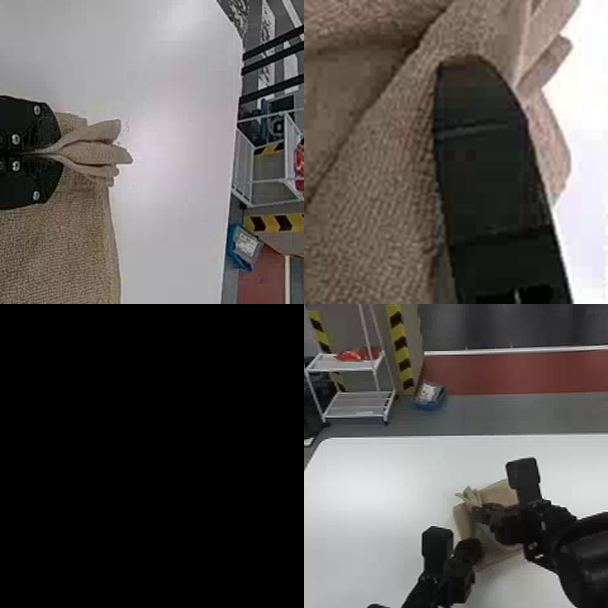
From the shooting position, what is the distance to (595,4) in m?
0.452

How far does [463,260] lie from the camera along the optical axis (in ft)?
0.566

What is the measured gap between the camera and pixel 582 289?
554mm

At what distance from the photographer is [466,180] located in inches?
7.20

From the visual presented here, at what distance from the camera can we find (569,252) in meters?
0.509

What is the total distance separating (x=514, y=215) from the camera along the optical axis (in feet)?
0.587

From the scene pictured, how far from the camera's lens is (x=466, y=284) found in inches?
6.68
